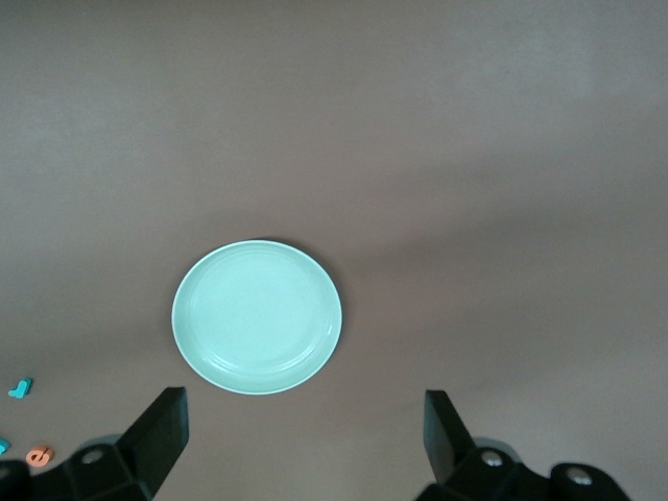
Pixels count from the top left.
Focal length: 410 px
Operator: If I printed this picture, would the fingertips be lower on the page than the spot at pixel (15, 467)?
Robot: No.
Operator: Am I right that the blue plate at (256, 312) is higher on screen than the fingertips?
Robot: Yes.
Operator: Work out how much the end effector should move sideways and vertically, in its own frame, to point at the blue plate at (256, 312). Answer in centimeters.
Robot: Left by 8.5 centimeters, down by 5.3 centimeters.
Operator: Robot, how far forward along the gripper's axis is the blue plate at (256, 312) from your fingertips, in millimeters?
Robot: Roughly 329 millimeters.
